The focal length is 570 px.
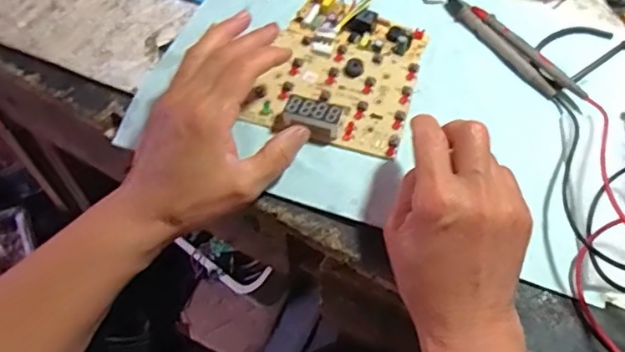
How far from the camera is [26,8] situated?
0.483 metres

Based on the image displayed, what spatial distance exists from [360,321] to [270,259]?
11.7 centimetres

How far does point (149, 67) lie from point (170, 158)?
0.116m

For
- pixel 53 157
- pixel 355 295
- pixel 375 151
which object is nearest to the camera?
pixel 375 151

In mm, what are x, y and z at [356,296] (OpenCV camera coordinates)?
(37, 96, 472)

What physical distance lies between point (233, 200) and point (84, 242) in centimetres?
9.2

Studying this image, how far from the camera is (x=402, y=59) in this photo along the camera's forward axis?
45.4cm

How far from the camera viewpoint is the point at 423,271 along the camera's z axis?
32.1cm

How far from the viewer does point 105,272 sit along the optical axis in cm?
37.5

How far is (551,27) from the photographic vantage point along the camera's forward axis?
0.476 meters

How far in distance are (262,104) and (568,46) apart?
26.5cm

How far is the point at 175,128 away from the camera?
37.3 centimetres

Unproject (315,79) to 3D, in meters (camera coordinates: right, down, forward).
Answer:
(0.003, -0.075, 0.443)

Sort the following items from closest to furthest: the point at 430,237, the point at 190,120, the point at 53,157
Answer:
the point at 430,237, the point at 190,120, the point at 53,157

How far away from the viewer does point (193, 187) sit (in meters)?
0.369

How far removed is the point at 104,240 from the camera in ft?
1.229

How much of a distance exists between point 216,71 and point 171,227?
0.338 feet

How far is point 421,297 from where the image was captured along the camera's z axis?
0.325 meters

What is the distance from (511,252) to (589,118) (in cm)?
16.9

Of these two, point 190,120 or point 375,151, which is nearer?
point 190,120

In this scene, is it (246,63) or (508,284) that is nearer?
(508,284)

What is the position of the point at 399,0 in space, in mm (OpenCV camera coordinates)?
(78, -156, 494)
